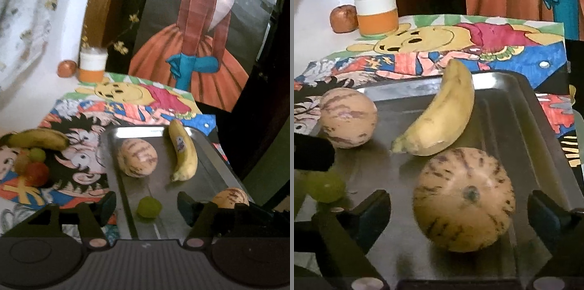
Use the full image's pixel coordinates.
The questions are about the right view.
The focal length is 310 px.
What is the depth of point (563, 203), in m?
0.17
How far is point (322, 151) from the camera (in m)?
0.14
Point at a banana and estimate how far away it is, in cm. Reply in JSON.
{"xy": [441, 118], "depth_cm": 23.4}
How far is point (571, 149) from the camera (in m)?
0.23
